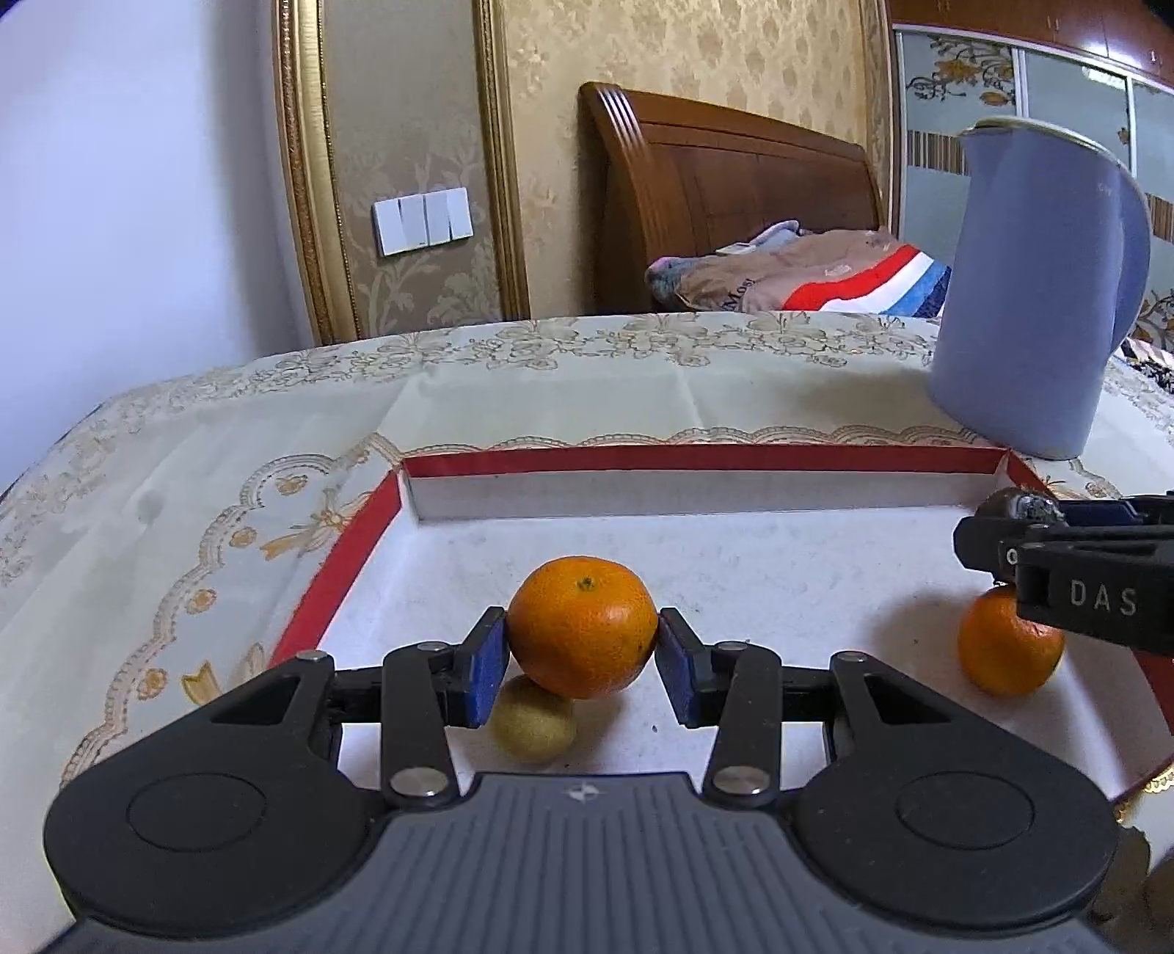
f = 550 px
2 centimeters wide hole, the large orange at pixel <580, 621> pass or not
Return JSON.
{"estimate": false}
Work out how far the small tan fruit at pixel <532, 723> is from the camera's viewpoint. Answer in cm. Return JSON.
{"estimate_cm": 14.6}
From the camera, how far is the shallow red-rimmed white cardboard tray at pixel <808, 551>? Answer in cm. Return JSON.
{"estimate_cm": 22.5}
